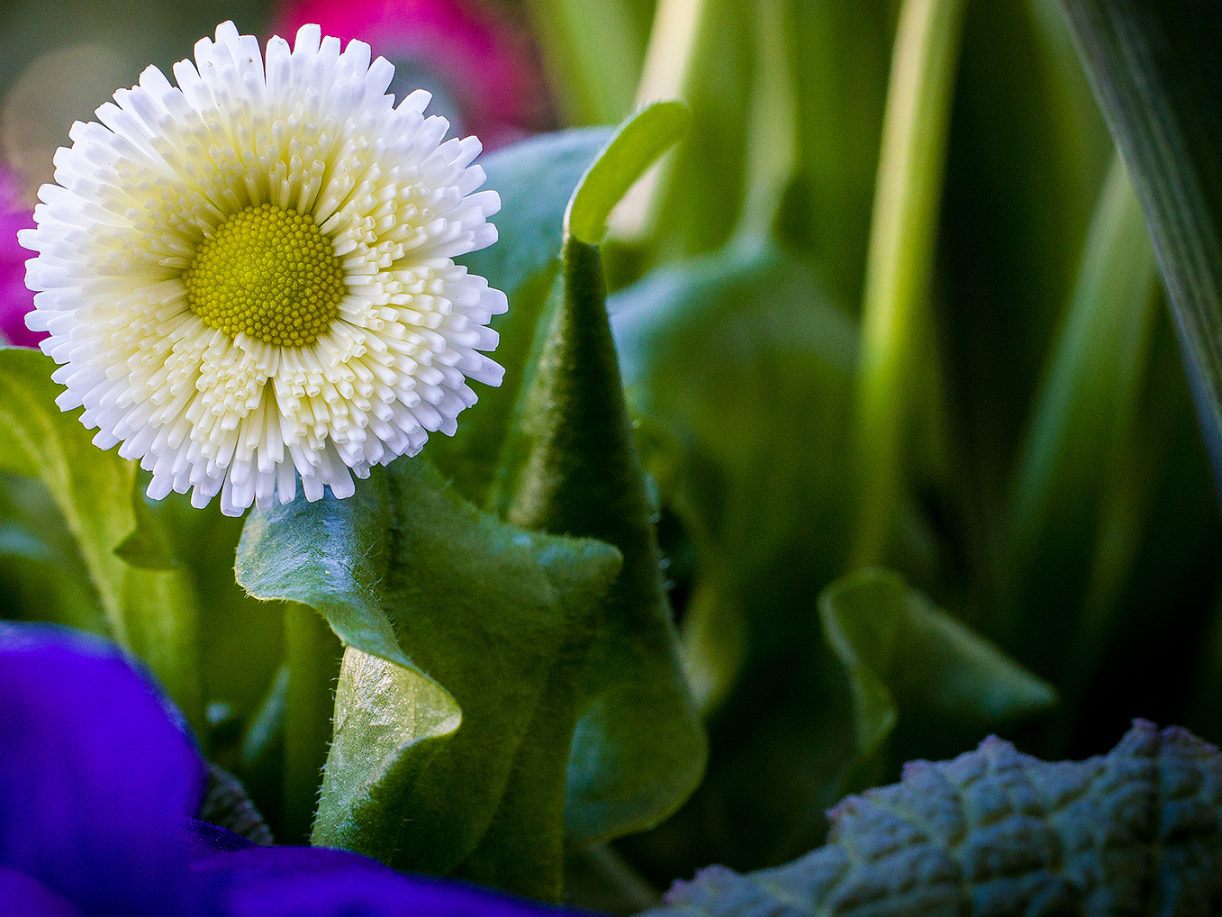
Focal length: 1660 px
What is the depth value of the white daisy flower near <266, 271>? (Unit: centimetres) The camera is 12 centimetres from the white daisy flower near <266, 271>.
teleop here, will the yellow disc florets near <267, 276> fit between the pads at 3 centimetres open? yes
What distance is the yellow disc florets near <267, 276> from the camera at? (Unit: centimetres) About 12 centimetres.
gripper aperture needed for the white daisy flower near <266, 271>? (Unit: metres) Looks like 0.03 metres.
